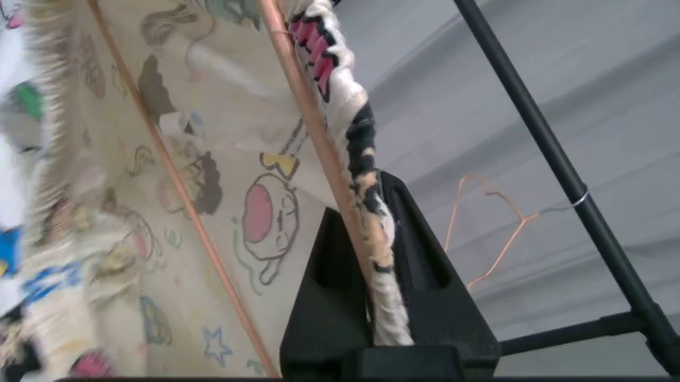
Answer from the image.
- Relative to the camera, is the point at <662, 55> farther off than the point at <458, 136>?
- no
- Seen from the camera, which is farther off, the point at <452, 59> or the point at <627, 134>?
- the point at <452, 59>
- Who's closer to the camera, the point at <563, 99> or the point at <392, 23>?
- the point at <563, 99>
